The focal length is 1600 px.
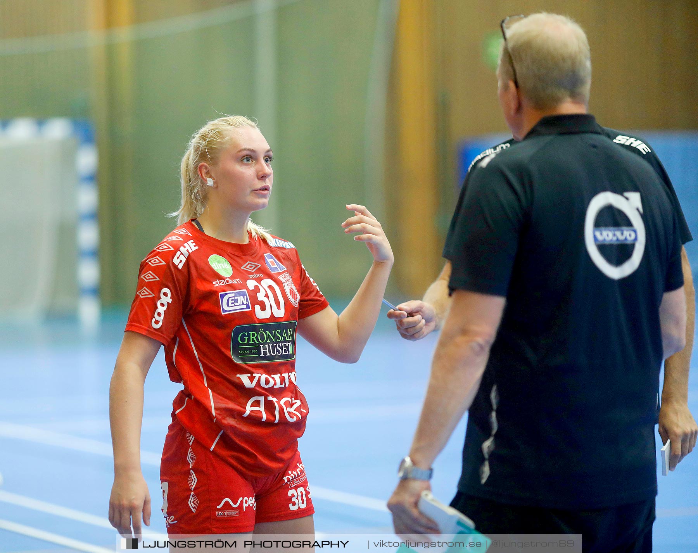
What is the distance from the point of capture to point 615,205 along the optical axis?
353 cm

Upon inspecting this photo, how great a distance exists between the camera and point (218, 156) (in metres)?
5.06

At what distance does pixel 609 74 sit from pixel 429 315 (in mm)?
24877

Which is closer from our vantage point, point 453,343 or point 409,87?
point 453,343

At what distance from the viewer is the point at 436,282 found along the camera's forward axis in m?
5.45

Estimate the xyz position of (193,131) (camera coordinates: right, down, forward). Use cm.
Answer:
(-261, -243, 2677)

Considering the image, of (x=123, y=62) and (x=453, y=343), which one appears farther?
(x=123, y=62)

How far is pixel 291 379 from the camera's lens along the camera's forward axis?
4832 millimetres

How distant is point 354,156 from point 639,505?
23.9 metres

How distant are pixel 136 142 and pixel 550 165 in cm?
2381

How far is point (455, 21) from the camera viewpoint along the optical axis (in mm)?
28656

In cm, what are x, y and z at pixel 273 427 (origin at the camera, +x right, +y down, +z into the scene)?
(-22, 44, 463)

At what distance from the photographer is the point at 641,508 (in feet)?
12.0

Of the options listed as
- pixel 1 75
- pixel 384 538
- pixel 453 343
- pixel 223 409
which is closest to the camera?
pixel 453 343

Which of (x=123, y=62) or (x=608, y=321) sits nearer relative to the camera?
(x=608, y=321)

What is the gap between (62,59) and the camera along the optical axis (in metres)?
25.8

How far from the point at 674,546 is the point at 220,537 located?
3.34 meters

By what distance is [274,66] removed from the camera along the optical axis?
26859mm

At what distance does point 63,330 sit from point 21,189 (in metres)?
3.36

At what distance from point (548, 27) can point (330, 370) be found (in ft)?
44.8

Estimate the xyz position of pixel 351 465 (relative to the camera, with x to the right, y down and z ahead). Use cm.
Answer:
(2, 120, 1014)

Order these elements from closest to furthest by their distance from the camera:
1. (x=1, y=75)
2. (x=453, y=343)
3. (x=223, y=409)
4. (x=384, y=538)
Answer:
(x=453, y=343) → (x=223, y=409) → (x=384, y=538) → (x=1, y=75)

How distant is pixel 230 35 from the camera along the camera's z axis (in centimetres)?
2658
